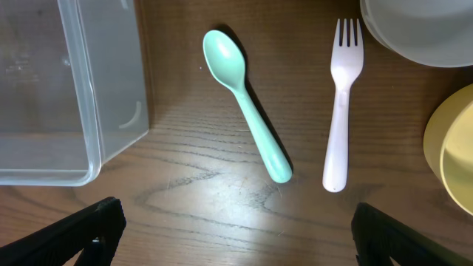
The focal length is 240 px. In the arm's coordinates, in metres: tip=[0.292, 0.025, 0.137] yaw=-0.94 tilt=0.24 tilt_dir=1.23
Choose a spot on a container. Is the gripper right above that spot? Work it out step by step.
Container: pixel (53, 144)
Where the gripper would land: (255, 135)
Error right in the image ≈ -0.238 m
Error up in the image ≈ -0.024 m
Image right, in the arm's axes = (cos(yaw), sin(yaw)) = (cos(-0.94), sin(-0.94)) = (0.590, -0.808)
Image up, in the arm's axes = (-sin(yaw), cos(yaw)) = (0.808, 0.590)
Move = error right × image right + error up × image up = -0.238 × (0.590, -0.808) + (-0.024) × (0.808, 0.590) = (-0.160, 0.178) m
Target = tip + move = (0.292, 0.025) + (-0.160, 0.178) = (0.132, 0.203) m
Distance to move = √((-0.160)² + 0.178²) = 0.239 m
Lined up (within 0.02 m)? 0.239 ≥ 0.02, so no
